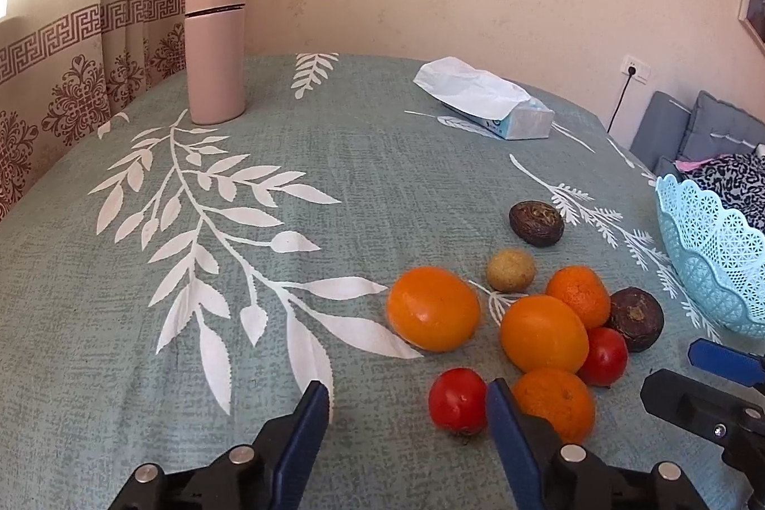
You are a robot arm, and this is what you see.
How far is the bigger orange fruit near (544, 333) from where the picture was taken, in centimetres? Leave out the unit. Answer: 14.0
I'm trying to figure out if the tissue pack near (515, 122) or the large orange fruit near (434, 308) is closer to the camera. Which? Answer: large orange fruit
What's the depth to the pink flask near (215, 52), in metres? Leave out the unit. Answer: 0.236
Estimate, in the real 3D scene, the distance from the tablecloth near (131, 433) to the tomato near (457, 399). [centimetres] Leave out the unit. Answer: 13.4
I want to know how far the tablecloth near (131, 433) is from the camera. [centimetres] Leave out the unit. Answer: 9.9
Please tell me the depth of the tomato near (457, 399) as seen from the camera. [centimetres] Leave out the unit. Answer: 12.2
